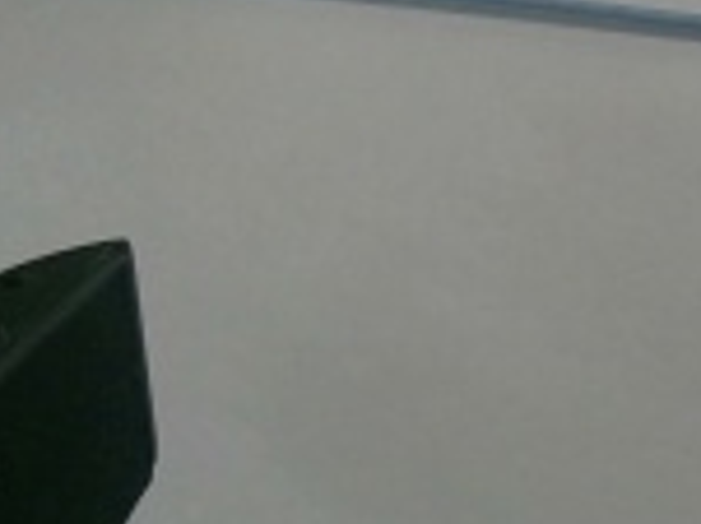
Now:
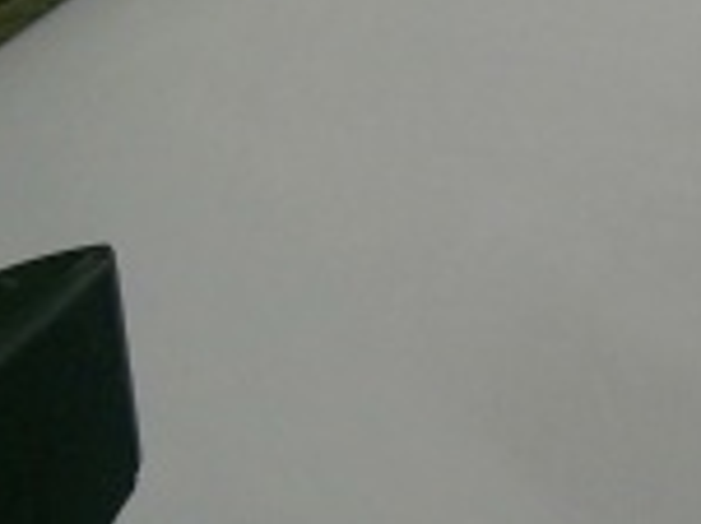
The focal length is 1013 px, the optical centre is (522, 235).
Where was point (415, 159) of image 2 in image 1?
out of view
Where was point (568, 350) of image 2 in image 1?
[328, 72]
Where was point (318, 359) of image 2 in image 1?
[69, 76]
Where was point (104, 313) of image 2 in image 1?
on the gripper
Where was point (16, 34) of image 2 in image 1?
out of view
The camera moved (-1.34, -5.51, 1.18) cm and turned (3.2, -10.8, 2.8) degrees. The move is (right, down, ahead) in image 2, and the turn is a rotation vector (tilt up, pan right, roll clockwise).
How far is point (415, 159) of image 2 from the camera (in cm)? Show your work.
In image 1: out of view, so can't triangulate
Estimated depth ≈ 31.0 cm
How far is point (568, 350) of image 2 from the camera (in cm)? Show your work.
In image 1: (328, 72)
Lens distortion: small
With the camera's turn undone = (328, 72) rotated by (-3.2, 10.8, -2.8) degrees = (516, 137)
Disparity in y = 137 - 350 = -213 px
Pixels from centre = 137 - 235 = -98 px
Depth = (focal length · move down - pixels from centre · move ahead) / disparity = (1013 · (-5.51) - (-98) · 1.18) / (-213) = (-5581.63 - (-115.64)) / (-213) = -5465.99 / (-213) = 25.7 cm
